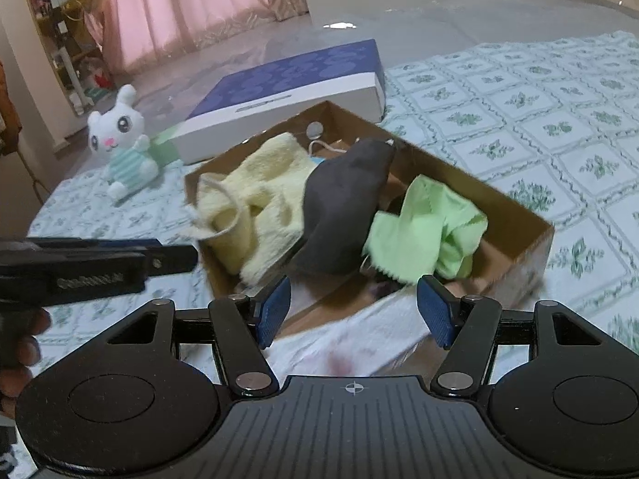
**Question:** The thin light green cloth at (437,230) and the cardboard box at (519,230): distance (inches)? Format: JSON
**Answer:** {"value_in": 2.5}

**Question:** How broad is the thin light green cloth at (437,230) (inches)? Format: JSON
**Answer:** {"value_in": 3.1}

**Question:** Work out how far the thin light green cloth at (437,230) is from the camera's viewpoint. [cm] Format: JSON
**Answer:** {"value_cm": 25.5}

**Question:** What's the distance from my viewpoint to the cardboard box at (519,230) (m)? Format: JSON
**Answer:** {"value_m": 0.236}

